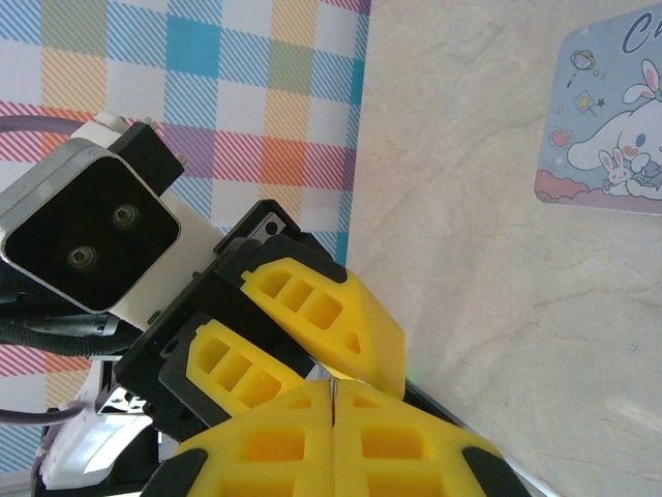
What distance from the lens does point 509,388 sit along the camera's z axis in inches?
17.17

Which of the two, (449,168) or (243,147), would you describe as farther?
(243,147)

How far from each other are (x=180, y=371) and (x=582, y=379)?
0.37 meters

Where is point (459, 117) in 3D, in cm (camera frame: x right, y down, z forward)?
(17.0, -16.8, 51.5)

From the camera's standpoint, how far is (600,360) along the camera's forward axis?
0.35 m

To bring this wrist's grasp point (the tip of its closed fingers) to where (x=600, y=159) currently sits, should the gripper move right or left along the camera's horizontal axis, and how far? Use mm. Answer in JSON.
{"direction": "right", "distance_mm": 190}

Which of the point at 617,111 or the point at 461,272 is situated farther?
the point at 461,272

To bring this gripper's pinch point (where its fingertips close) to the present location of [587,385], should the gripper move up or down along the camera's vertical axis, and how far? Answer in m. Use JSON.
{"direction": "down", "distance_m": 0.086}

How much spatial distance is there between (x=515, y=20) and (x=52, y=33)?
2.130 feet

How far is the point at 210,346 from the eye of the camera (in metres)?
0.13

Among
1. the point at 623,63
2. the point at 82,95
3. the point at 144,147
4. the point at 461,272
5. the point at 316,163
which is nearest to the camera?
the point at 144,147

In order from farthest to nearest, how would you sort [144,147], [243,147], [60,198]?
[243,147] → [144,147] → [60,198]

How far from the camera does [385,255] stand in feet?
2.19

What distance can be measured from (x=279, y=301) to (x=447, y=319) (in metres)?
0.44

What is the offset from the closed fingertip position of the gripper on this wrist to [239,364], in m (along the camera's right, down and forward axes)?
(-0.028, 0.001, 0.033)

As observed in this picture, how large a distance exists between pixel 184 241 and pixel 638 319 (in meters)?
0.35

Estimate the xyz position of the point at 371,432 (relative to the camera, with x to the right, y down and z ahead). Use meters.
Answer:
(0.008, 0.032, 0.071)

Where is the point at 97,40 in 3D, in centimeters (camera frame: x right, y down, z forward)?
(-36.0, -32.9, 63.4)

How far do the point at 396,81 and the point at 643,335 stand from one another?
48.9 cm

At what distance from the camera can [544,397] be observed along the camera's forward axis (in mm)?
397

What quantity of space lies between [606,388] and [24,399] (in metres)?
0.83

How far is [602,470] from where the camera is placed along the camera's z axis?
0.35 metres

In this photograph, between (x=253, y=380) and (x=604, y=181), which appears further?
(x=604, y=181)

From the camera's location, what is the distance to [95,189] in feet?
0.39

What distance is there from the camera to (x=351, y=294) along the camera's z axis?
0.13 meters

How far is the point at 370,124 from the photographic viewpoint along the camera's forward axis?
719mm

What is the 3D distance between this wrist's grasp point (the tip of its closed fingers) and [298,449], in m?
0.02
